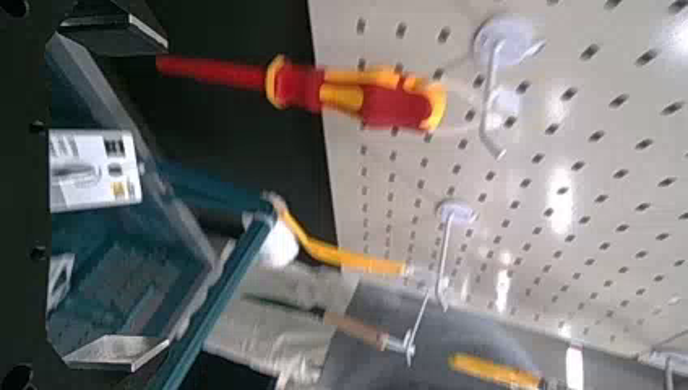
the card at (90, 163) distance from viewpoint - 10 inches
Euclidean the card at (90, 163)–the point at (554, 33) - 13 inches
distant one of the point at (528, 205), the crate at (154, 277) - the crate at (154, 277)
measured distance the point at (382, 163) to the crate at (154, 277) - 11 inches
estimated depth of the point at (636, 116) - 9 inches
